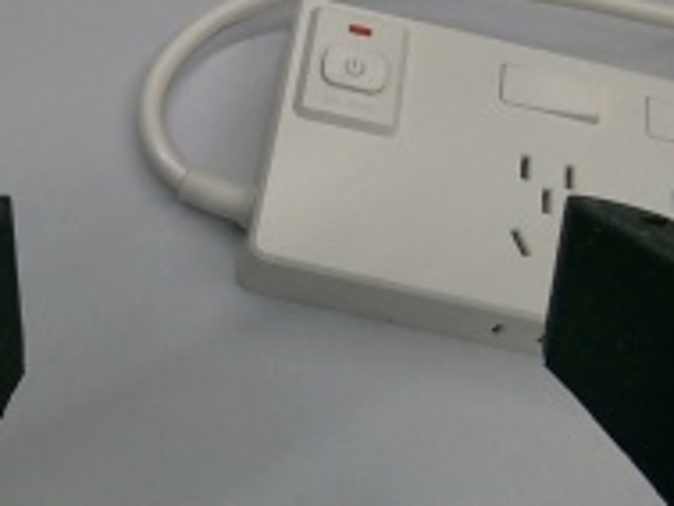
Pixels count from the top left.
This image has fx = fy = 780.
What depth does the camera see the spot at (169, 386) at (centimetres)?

Approximately 20.2 centimetres

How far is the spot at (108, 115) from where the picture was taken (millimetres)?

Approximately 227 millimetres

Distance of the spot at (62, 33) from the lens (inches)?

Approximately 9.2 inches

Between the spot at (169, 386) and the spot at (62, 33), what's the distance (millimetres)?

Approximately 117 millimetres

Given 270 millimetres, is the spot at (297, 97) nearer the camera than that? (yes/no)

Yes

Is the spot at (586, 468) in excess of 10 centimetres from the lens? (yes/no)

Yes

